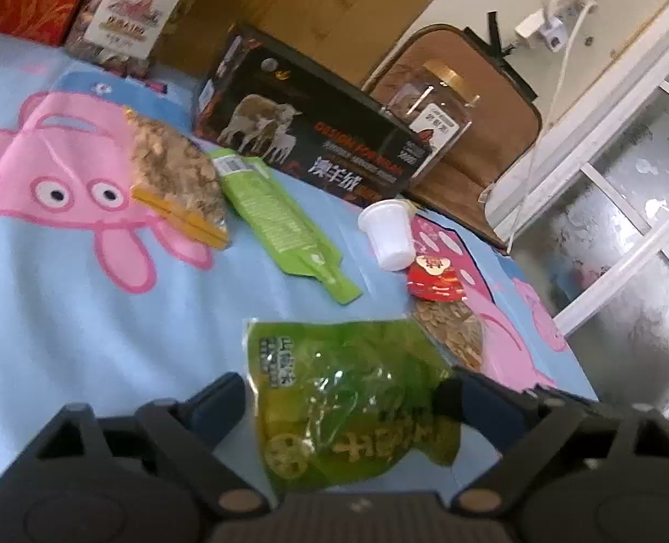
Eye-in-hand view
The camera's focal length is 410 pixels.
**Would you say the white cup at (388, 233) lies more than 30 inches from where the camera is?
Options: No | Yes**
No

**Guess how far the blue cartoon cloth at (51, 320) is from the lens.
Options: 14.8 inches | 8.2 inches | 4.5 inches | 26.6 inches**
4.5 inches

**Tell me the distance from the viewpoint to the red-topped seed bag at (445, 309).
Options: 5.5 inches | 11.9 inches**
11.9 inches

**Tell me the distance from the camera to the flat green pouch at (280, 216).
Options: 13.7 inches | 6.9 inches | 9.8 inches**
9.8 inches

